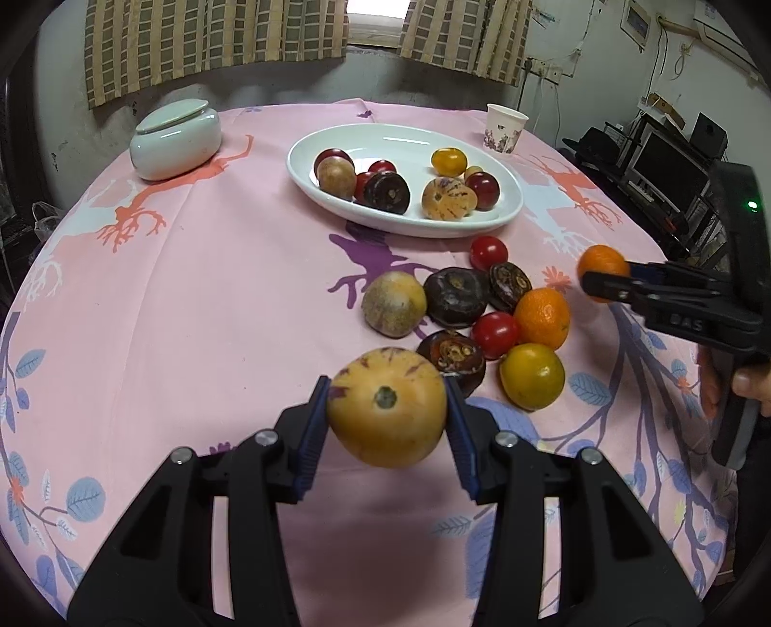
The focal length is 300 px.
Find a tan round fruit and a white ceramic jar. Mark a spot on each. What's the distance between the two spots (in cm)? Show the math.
Tan round fruit: pixel (386, 403), depth ≈ 9.5 cm
White ceramic jar: pixel (178, 138), depth ≈ 25.0 cm
Offset in the image plane ≈ 34.6 cm
Depth offset = 25.0 - 9.5 = 15.5 cm
Distance = sqrt(offset in the image plane^2 + depth offset^2) = sqrt(34.6^2 + 15.5^2) = 37.9 cm
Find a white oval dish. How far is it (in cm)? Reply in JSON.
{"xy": [405, 146], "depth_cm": 36.2}
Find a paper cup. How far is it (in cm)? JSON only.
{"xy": [504, 129], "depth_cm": 38.9}
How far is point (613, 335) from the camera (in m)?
0.215
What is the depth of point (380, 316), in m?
0.174
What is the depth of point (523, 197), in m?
0.272
